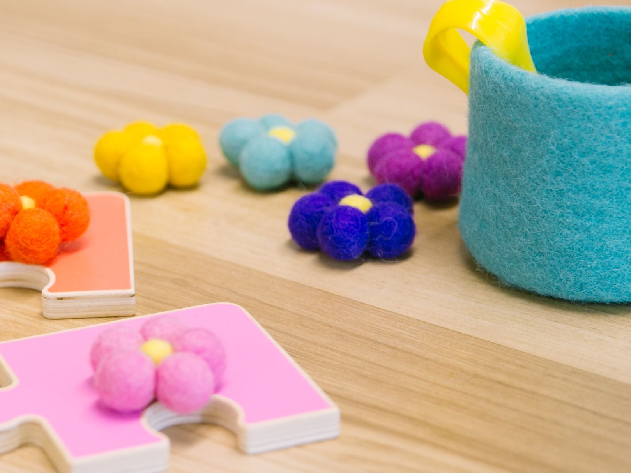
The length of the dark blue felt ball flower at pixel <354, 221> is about 4.1 cm.
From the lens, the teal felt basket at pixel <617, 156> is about 63.5 cm away.
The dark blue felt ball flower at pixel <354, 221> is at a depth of 69.4 cm.
